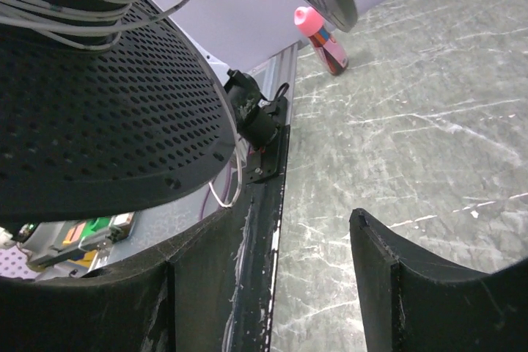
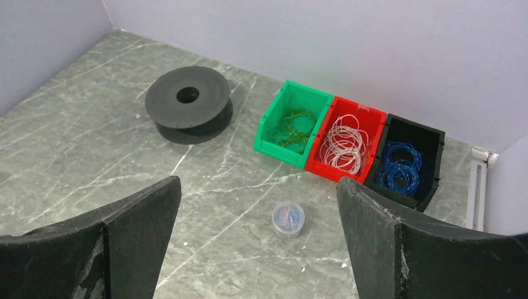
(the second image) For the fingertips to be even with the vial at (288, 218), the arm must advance 14 cm.
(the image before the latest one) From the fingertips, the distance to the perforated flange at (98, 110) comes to 9 cm.
